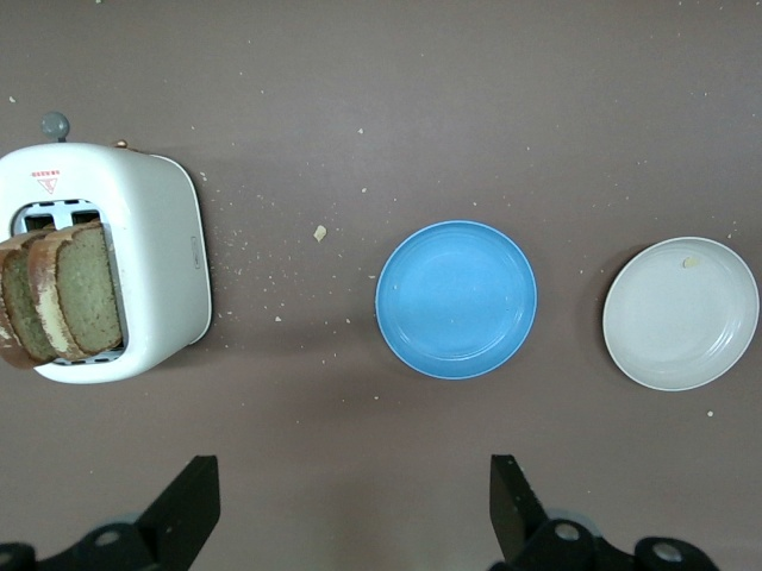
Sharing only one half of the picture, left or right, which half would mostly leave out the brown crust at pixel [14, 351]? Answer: right
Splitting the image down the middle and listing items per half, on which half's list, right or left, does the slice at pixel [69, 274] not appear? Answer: right
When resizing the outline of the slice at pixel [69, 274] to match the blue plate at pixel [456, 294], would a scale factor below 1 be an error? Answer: yes
